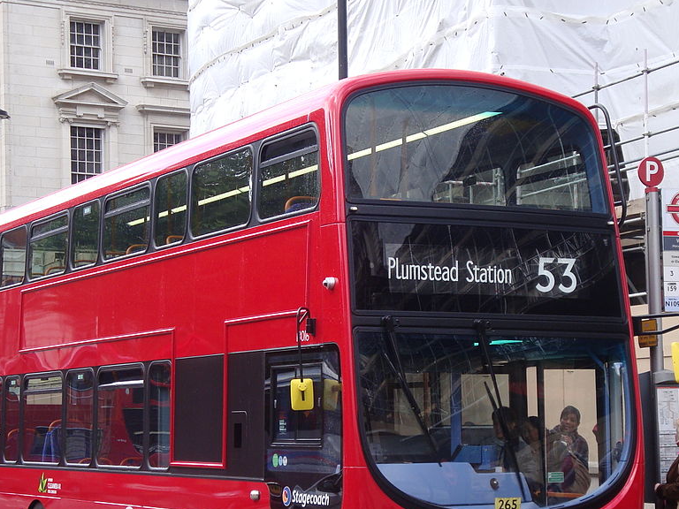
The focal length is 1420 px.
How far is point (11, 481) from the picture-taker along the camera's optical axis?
53.4 ft

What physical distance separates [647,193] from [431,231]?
8.50 ft

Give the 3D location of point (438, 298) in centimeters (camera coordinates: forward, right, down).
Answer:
(994, 69, 31)

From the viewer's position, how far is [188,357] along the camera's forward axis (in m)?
12.1

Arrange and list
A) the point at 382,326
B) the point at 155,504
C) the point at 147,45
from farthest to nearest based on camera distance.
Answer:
the point at 147,45, the point at 155,504, the point at 382,326

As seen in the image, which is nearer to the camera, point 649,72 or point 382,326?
point 382,326

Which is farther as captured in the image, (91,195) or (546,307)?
(91,195)

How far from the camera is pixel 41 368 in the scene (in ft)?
50.6

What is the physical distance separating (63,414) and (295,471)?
5137mm

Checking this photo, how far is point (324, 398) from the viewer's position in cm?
996

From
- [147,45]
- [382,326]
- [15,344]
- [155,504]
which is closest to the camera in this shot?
[382,326]

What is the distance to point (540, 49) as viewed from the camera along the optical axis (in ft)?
70.4

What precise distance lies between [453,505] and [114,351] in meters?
4.99

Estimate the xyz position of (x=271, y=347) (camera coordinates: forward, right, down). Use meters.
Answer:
(10.78, -0.51, 0.71)

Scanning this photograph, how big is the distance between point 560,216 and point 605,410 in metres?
1.46

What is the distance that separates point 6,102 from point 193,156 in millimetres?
40601

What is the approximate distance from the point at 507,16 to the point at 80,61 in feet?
116

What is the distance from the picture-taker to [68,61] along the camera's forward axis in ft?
175

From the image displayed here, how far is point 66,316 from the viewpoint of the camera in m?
14.8

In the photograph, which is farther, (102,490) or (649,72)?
(649,72)

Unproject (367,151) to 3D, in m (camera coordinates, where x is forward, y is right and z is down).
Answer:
(10.13, 0.20, -0.73)

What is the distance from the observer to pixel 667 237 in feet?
37.6

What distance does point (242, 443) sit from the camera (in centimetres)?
1111
